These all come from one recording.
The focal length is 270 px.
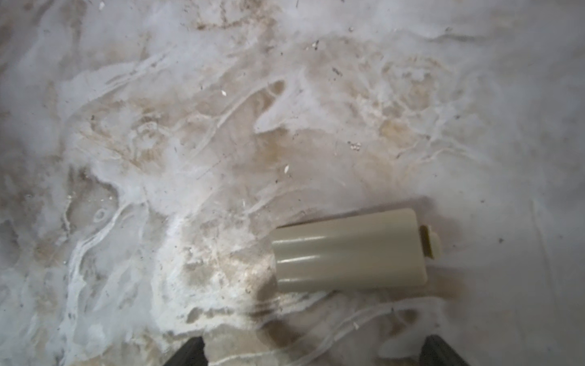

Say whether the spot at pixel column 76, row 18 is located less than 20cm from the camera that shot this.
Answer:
Yes.
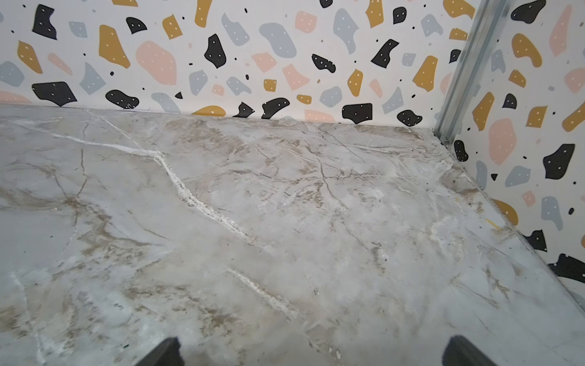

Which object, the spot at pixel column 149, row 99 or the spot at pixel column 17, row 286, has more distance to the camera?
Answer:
The spot at pixel column 149, row 99.
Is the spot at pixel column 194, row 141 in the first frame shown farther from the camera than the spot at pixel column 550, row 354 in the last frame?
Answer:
No.
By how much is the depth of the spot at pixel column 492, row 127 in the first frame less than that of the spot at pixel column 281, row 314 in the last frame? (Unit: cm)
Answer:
11.5cm.
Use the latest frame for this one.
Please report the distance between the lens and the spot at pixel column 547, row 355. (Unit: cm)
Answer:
17.9cm.
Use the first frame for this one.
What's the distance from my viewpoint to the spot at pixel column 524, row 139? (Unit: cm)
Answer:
8.2cm.
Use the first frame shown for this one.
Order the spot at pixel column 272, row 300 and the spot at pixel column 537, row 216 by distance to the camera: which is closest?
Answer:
The spot at pixel column 537, row 216.
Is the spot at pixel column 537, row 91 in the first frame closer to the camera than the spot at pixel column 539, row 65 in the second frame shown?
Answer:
Yes.
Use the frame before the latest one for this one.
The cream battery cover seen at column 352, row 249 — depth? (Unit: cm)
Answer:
9.5cm.
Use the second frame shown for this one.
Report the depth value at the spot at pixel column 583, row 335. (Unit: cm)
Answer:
19.0cm.
